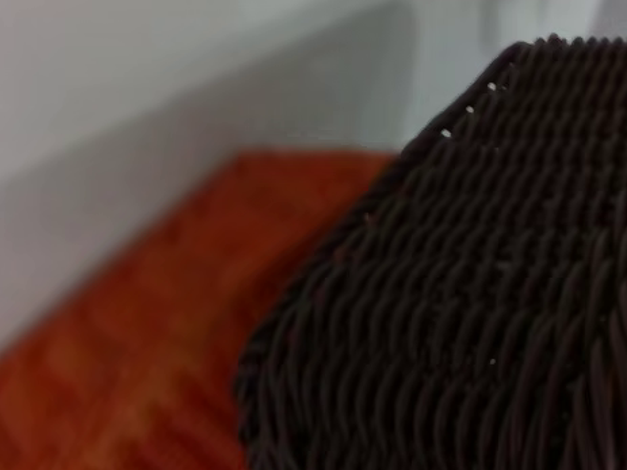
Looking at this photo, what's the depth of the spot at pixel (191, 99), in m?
0.357 metres
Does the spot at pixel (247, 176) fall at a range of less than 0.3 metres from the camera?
no
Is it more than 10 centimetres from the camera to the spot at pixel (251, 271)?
yes
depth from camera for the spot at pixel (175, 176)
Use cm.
37.3 centimetres
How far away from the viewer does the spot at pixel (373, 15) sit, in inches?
17.3 inches
